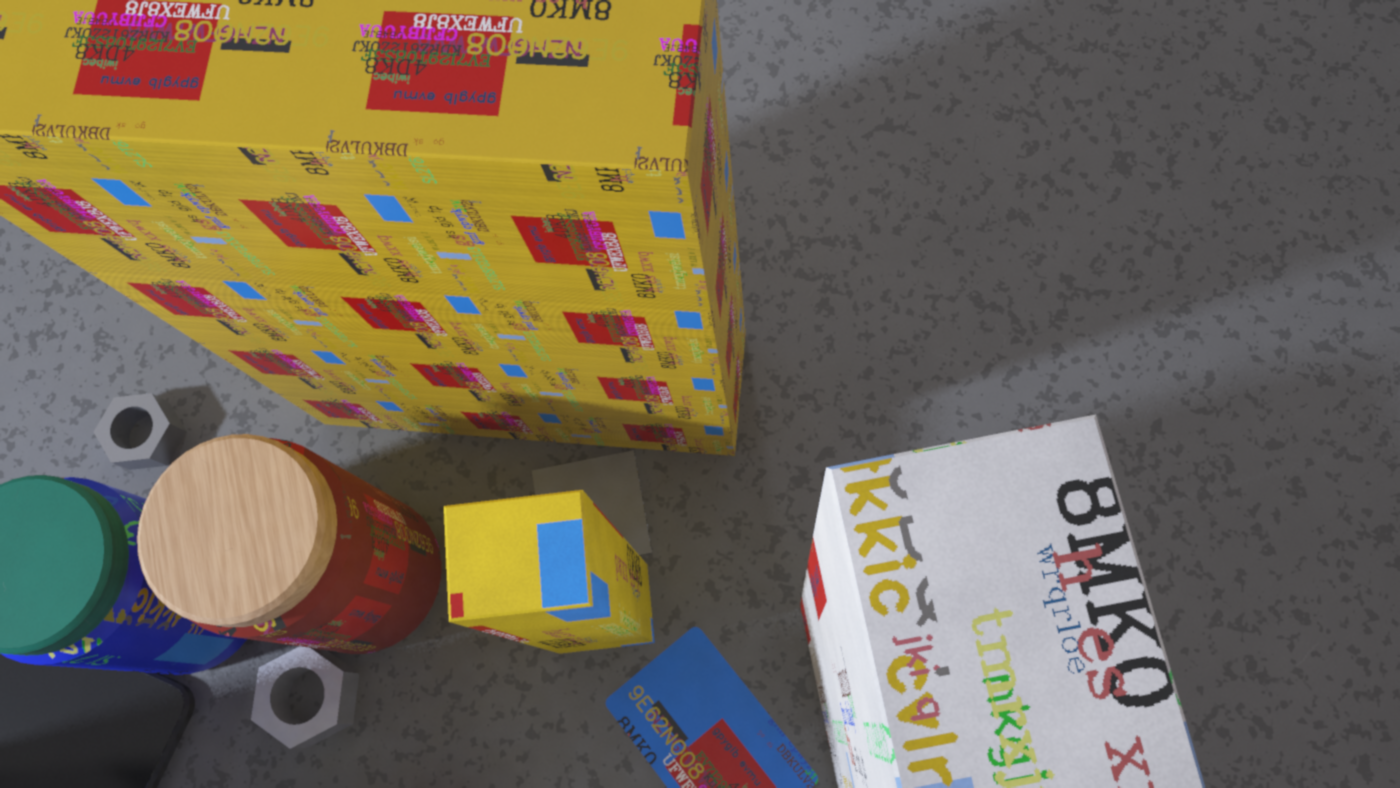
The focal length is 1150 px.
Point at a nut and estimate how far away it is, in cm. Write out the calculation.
Pixel: (278, 691)
Endpoints: (255, 691), (354, 705)
Apparent span = sqrt((354 - 255)**2 + (705 - 691)**2) = 100 px
Actual span ~ 4.3 cm
Distance = focal length * actual span / apparent span = 1150 * 4.3 / 100 = 49.5 cm
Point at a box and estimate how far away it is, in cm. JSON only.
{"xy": [546, 574], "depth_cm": 34.7}
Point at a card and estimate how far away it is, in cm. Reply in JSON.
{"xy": [705, 723], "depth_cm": 50.9}
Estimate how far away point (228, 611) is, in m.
0.393
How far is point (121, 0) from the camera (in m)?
0.280
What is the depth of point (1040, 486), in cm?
22.9
